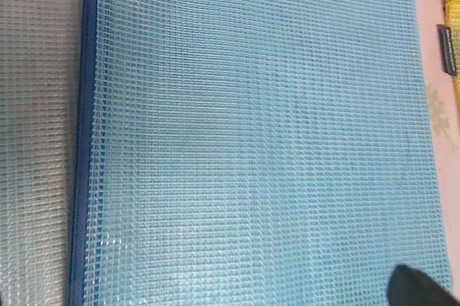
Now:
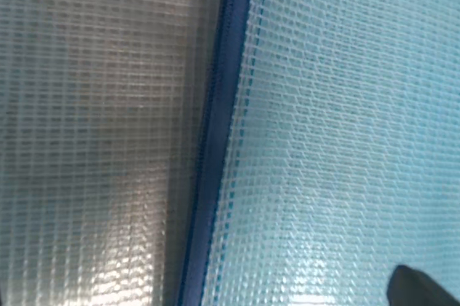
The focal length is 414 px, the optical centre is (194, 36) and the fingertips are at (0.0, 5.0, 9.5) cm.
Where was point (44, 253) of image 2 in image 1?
out of view
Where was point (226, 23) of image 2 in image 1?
[85, 50]
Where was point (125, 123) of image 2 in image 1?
[30, 113]
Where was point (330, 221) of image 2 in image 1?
[186, 167]
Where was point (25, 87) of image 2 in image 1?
out of view
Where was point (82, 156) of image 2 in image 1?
[3, 134]
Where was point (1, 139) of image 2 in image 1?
out of view
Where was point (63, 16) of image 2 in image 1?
out of view
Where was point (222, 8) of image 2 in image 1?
[82, 41]
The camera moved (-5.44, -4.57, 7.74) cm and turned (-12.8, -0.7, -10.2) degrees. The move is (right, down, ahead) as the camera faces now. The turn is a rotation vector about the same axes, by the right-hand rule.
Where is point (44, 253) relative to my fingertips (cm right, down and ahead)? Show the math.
Match in image 1: out of view, so can't triangulate
Estimated depth: about 10.7 cm
Right of the camera: about -3.9 cm
Down from the camera: about 5.2 cm
From the fingertips = (right, down, depth) - fingertips = (-3.9, 5.2, 10.7) - (0.0, 5.0, 9.5) = (-3.9, 0.2, 1.2) cm
Between the fingers? maybe
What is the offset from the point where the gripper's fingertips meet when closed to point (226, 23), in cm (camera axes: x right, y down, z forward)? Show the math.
Match in image 1: (85, 50)
Lens distortion: small
Corrected for the turn = (85, 50) rotated by (12.8, 0.7, 10.2) degrees = (96, -63)
Shift in x = 96 - 226 = -130 px
Pixels from centre = 96 - 194 = -98 px
Depth = (focal length * move right - pixels from centre * move ahead) / shift = (414 * (-5.44) - (-98) * 7.74) / (-130) = (-2252.16 - (-758.52)) / (-130) = -1493.64 / (-130) = 11.5 cm
Right of the camera = (x - centre x) * depth / focal length = (226 - 194) * 11.5 / 414 = 0.9 cm
Down from the camera = (y - centre y) * depth / focal length = (23 - 36) * 11.5 / 414 = -0.4 cm
From the fingertips = (right, down, depth) - fingertips = (0.9, -0.4, 11.5) - (0.0, 5.0, 9.5) = (0.9, -5.4, 2.0) cm
Between the fingers? no
